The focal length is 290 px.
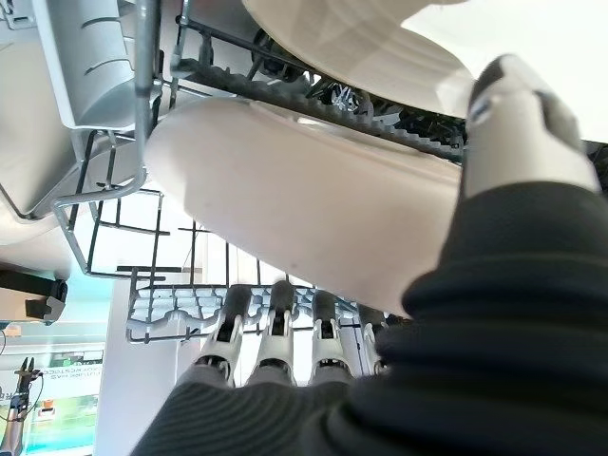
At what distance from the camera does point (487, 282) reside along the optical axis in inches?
1.90

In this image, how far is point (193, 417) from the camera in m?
0.065

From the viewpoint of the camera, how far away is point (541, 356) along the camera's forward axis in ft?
0.135

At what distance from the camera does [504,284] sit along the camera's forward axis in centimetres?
4.7

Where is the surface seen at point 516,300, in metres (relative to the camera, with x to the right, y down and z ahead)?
(0.034, 0.011, 0.046)

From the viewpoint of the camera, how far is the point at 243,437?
5.9 cm

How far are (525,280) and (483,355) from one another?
13mm

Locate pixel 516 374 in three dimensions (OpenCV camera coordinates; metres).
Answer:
(0.032, 0.021, 0.043)

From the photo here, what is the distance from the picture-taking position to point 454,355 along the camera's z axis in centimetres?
4.8

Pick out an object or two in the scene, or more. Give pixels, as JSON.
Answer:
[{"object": "plate", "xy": [304, 210]}]

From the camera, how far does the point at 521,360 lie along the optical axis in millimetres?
42

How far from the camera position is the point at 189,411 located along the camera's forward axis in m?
0.067
